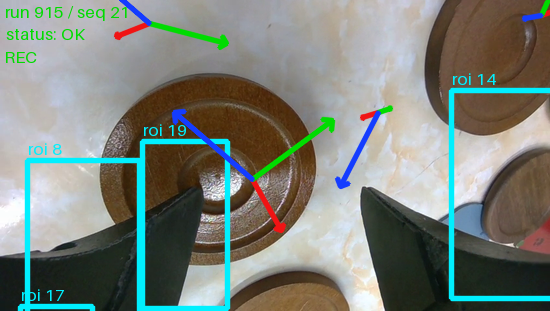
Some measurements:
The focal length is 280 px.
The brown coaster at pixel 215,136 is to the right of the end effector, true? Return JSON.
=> {"estimate": false}
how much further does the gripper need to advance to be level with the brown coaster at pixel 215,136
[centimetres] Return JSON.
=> {"estimate_cm": 1.7}
